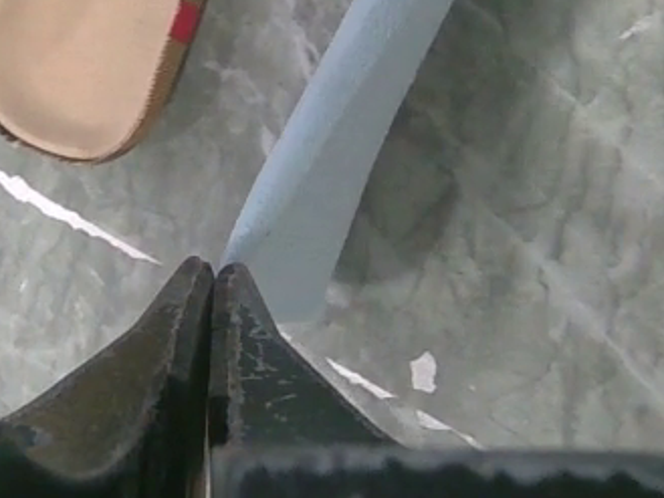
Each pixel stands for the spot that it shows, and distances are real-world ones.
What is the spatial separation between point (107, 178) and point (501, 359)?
0.113 meters

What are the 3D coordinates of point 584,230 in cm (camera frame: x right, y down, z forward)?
(5.2, -0.4, 18.6)

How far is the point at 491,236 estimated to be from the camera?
19.4 centimetres

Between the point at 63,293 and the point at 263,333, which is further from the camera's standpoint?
the point at 63,293

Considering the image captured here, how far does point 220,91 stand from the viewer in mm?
218

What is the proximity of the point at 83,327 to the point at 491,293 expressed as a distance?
0.112 metres

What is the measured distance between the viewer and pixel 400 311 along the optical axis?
0.203 metres

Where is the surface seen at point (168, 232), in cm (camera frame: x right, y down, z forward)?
(-4.3, -0.4, 22.6)

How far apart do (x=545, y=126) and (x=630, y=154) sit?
0.018 m

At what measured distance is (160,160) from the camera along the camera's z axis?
0.741ft

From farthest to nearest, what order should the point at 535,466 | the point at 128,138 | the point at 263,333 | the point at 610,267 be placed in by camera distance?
the point at 128,138, the point at 610,267, the point at 263,333, the point at 535,466

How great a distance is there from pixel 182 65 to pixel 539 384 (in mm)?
116

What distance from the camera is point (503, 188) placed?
7.58 inches

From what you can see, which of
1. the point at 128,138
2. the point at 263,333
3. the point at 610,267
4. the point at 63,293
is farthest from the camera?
the point at 63,293

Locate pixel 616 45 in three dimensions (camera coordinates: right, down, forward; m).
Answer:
(0.058, -0.042, 0.182)

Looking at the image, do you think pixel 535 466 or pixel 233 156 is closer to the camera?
pixel 535 466

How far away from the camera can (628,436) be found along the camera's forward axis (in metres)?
0.186

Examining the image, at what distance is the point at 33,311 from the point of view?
0.800 ft

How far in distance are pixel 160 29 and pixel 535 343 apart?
11.1cm

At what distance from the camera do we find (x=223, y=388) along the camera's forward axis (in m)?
0.092

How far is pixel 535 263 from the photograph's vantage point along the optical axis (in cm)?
19.1

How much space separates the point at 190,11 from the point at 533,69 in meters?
0.081

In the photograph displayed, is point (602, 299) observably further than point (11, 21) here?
No
